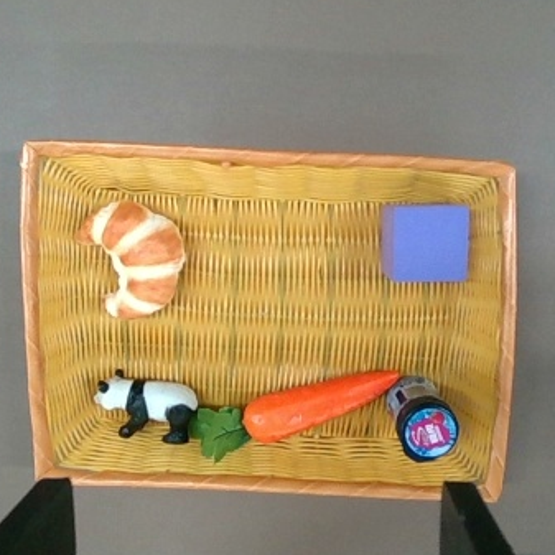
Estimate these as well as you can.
How far are you from the basket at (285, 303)? Measure from the fingertips.
Options: 41.8cm | 82.3cm | 162.1cm | 319.3cm

41.8cm

